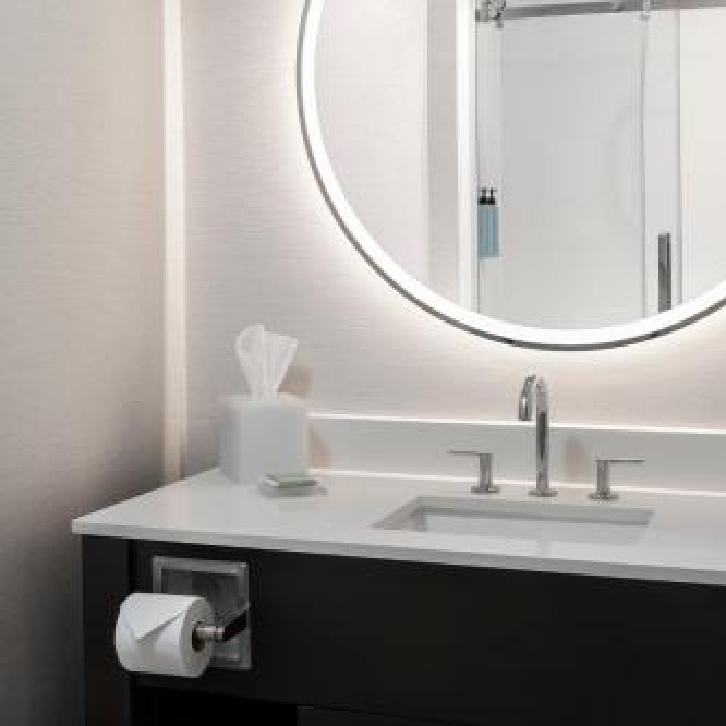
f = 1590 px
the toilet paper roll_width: 0.10 m
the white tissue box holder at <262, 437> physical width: 0.13 m
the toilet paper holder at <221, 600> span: 0.17 m
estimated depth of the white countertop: 2.01 m
